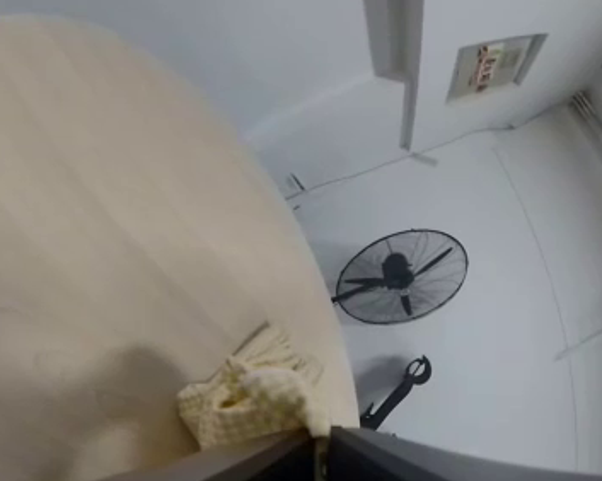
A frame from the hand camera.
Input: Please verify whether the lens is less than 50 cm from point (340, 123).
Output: no
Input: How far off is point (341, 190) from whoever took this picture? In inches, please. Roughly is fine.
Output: 72 in
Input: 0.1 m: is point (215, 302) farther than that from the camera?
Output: yes
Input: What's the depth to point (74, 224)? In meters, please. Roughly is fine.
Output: 0.17 m
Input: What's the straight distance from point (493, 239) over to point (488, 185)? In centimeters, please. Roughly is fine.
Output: 38 cm
